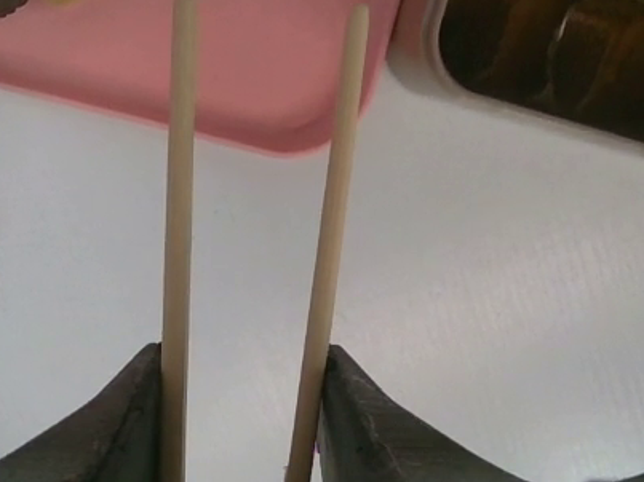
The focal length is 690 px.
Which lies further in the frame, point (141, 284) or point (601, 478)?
point (601, 478)

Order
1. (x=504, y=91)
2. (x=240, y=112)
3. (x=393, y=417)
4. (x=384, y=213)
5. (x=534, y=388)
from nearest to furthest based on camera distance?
(x=393, y=417) → (x=504, y=91) → (x=240, y=112) → (x=384, y=213) → (x=534, y=388)

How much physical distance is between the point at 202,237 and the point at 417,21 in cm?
12.0

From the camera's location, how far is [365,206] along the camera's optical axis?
0.293m

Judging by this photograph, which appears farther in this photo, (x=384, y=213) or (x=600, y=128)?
(x=384, y=213)

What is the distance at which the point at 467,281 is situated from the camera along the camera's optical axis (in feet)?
1.010

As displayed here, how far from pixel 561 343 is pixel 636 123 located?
0.112 meters

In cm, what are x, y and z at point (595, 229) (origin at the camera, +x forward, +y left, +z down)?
(31.0, -11.7, -0.5)

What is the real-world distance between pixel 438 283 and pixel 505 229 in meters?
0.036

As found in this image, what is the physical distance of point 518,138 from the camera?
0.295 m

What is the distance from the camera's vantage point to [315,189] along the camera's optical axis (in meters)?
0.288

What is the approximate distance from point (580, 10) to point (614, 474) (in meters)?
0.225

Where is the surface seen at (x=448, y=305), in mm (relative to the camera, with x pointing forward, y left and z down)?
(309, -55, 29)

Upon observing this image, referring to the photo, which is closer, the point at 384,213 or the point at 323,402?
the point at 323,402

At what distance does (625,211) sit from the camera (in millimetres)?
310

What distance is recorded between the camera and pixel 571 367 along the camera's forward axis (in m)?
0.326

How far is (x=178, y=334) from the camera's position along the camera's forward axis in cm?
13.3

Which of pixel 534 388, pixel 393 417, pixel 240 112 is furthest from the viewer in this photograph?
pixel 534 388

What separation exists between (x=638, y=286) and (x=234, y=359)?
183mm

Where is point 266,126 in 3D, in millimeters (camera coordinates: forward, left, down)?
(276, 23, -45)

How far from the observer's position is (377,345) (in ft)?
1.016

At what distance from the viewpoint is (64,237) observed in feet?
0.909

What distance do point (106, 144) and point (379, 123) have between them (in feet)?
0.363
